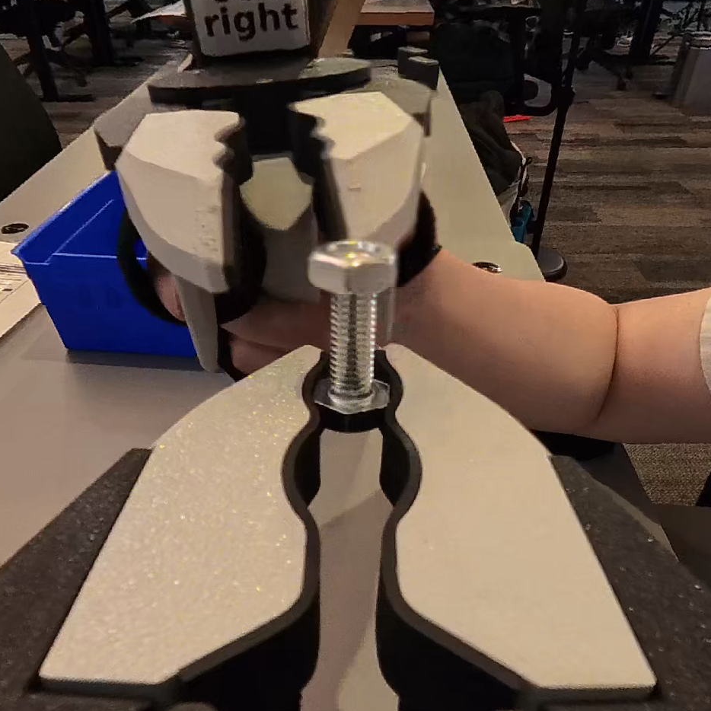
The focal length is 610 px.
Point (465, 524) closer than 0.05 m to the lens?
No
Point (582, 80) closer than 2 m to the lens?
No
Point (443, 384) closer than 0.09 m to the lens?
No
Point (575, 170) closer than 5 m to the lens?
Yes
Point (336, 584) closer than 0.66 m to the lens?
Yes
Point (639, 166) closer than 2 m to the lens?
No
